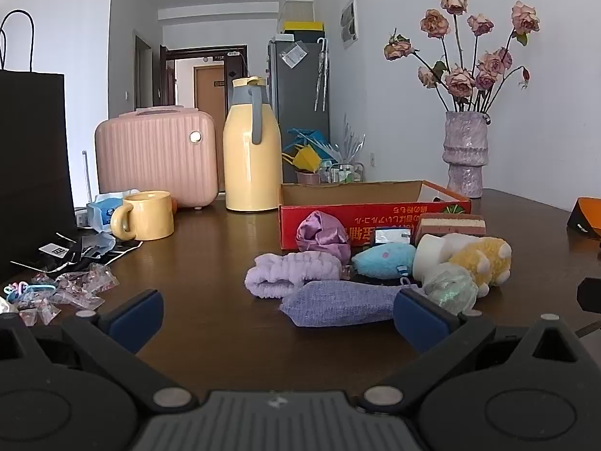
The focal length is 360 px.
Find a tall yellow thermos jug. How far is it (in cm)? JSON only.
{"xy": [251, 133], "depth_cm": 79.5}
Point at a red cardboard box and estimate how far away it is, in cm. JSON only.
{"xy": [363, 207], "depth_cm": 55.4}
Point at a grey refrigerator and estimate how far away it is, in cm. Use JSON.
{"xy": [291, 87], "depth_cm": 337.2}
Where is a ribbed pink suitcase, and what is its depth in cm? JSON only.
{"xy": [159, 146], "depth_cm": 81.9}
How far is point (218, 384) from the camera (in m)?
0.258
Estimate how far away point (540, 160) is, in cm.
83.6
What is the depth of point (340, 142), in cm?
311.9
